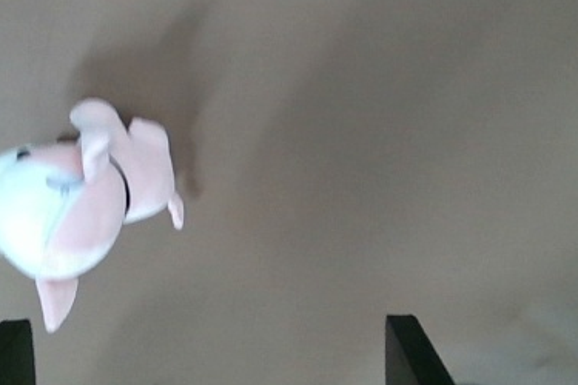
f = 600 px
The TCP must translate sideways to align with the pale pink toy seen at <54, 202>, by 4.9 in left.
For the fingertips to be even with the pale pink toy seen at <54, 202>, the arm must advance 10.1 in.
